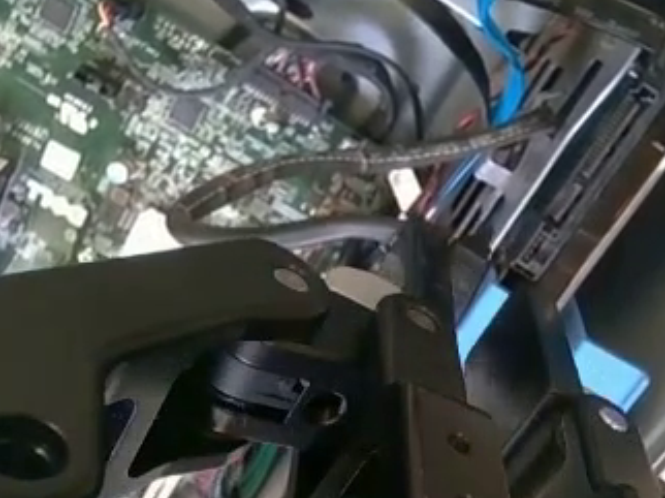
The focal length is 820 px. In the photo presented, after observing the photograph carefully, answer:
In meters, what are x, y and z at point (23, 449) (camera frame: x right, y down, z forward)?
(-0.027, 0.018, 0.075)

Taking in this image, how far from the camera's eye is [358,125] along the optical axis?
33.8cm

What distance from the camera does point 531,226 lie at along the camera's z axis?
8.05 inches

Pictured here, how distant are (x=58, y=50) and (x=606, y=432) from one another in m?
0.290

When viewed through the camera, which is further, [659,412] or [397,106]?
[397,106]

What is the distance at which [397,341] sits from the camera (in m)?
0.114

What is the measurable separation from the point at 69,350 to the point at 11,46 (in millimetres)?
292

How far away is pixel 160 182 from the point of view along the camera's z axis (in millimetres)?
352

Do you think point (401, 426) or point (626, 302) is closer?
point (401, 426)

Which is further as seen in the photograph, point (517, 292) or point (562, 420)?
point (517, 292)

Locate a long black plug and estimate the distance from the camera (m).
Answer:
(585, 195), 0.199 m

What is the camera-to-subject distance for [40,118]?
0.352m

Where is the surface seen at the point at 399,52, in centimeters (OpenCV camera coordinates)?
(2.7, -7.7, 33.1)

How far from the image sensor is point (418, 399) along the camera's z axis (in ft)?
0.321

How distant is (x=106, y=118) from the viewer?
34.8cm

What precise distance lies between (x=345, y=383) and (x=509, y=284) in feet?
0.341

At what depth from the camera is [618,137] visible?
19.4 cm

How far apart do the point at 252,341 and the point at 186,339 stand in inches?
0.45
